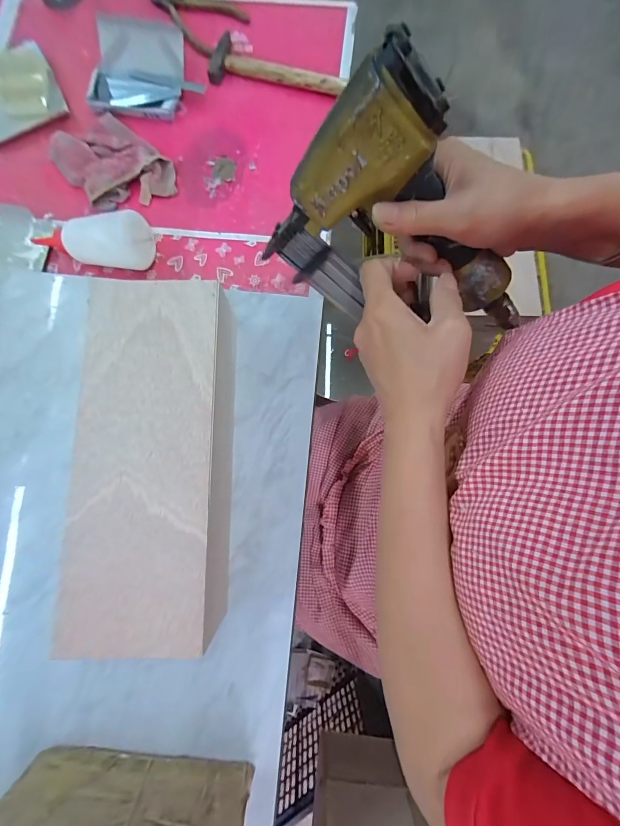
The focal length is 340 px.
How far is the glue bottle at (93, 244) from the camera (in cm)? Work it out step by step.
Endpoints: (31, 240), (156, 256)
True size ≈ 15.6 cm
Apparent size = sqrt((156 - 31)^2 + (256 - 240)^2) = 126 px
Depth = focal length * true size / apparent size = 340 * 15.6 / 126 = 42.1 cm
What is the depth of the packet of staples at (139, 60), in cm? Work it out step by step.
Endpoints: (87, 89), (205, 89)
True size ≈ 16.8 cm
Apparent size = 205 - 87 = 118 px
Depth = focal length * true size / apparent size = 340 * 16.8 / 118 = 48.4 cm
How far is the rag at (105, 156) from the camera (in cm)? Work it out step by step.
Endpoints: (53, 162), (173, 162)
True size ≈ 16.4 cm
Apparent size = 173 - 53 = 120 px
Depth = focal length * true size / apparent size = 340 * 16.4 / 120 = 46.5 cm
